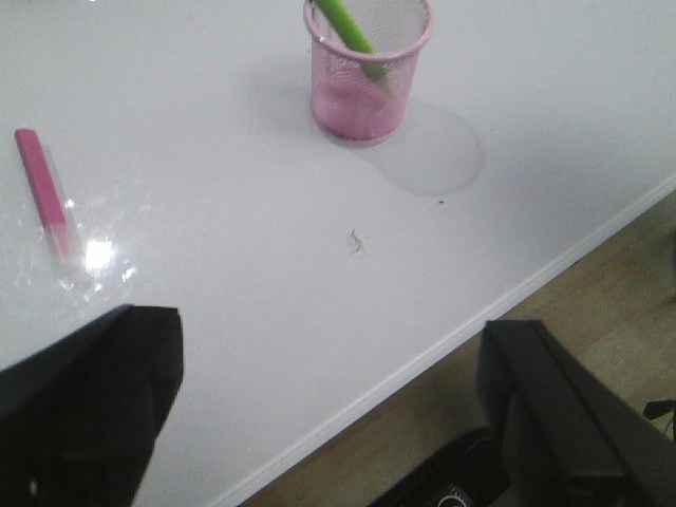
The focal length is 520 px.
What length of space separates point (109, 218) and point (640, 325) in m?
1.156

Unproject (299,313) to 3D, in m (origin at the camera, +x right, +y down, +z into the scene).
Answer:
(-0.027, 0.058, 0.358)

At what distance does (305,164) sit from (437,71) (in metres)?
0.154

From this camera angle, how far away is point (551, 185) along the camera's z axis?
0.416 metres

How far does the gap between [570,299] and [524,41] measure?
2.746ft

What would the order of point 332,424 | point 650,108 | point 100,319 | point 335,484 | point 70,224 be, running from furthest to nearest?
point 335,484, point 650,108, point 70,224, point 332,424, point 100,319

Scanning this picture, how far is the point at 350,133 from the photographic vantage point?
0.413 metres

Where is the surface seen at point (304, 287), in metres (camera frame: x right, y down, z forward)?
(-0.024, 0.041, 0.366)

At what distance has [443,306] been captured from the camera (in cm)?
36.5

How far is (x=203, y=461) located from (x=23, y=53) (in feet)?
1.215

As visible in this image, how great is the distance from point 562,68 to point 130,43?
1.268 ft

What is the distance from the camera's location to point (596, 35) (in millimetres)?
495

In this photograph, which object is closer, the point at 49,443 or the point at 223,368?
the point at 49,443

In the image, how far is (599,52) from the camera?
485mm

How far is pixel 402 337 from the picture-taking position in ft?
1.163

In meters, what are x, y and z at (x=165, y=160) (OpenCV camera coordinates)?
(-0.136, -0.055, 0.407)

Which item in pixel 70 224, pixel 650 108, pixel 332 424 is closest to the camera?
pixel 332 424

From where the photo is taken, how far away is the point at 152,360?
0.091 m

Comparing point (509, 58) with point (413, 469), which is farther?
point (413, 469)

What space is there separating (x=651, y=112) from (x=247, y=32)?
1.193 feet

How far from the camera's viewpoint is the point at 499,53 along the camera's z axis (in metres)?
0.478

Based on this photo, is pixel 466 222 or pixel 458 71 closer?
pixel 466 222

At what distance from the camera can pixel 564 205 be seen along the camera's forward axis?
408 millimetres
